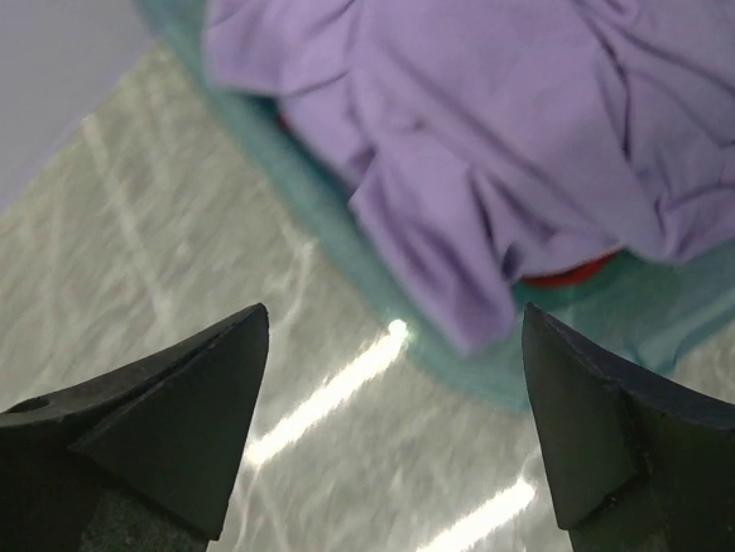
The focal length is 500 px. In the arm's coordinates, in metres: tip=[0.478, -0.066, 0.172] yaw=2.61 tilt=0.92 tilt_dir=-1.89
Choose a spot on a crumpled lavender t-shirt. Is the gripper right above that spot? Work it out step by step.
Crumpled lavender t-shirt: pixel (527, 97)
Spot straight below the gripper: (445, 302)
Error right in the image ≈ 0.036 m
Error up in the image ≈ 0.087 m
Image right, in the arm's axes = (cos(yaw), sin(yaw)) = (cos(2.61), sin(2.61)) = (-0.862, 0.507)
Image up, in the arm's axes = (-sin(yaw), cos(yaw)) = (-0.507, -0.862)
Move = error right × image right + error up × image up = 0.036 × (-0.862, 0.507) + 0.087 × (-0.507, -0.862) = (-0.075, -0.057) m
New position = tip + move = (0.478, -0.066) + (-0.075, -0.057) = (0.403, -0.123) m
Distance to move = √((-0.075)² + (-0.057)²) = 0.094 m
Lined up (within 0.02 m)? 0.094 ≥ 0.02, so no
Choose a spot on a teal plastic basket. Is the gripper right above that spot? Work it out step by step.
Teal plastic basket: pixel (501, 382)
Spot straight below the gripper: (445, 302)
Error right in the image ≈ 0.024 m
Error up in the image ≈ -0.036 m
Image right, in the arm's axes = (cos(yaw), sin(yaw)) = (cos(2.61), sin(2.61)) = (-0.862, 0.507)
Image up, in the arm's axes = (-sin(yaw), cos(yaw)) = (-0.507, -0.862)
Move = error right × image right + error up × image up = 0.024 × (-0.862, 0.507) + (-0.036) × (-0.507, -0.862) = (-0.002, 0.043) m
New position = tip + move = (0.478, -0.066) + (-0.002, 0.043) = (0.476, -0.023) m
Distance to move = √((-0.002)² + 0.043²) = 0.043 m
Lined up (within 0.02 m)? 0.043 ≥ 0.02, so no
